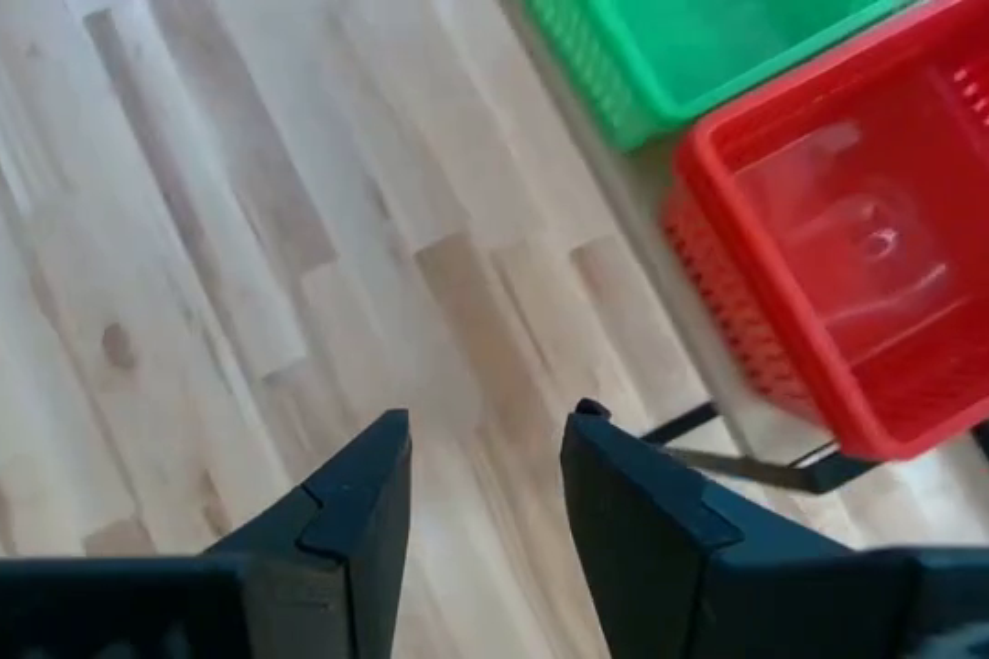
The answer for where the red basket at (839, 202) is vertically in the image relative to the green basket at (702, 35) is down.
Horizontally, the green basket at (702, 35) falls on this side of the gripper in the photo: right
On the horizontal axis of the image, the red basket at (839, 202) is positioned relative to the gripper on the right.
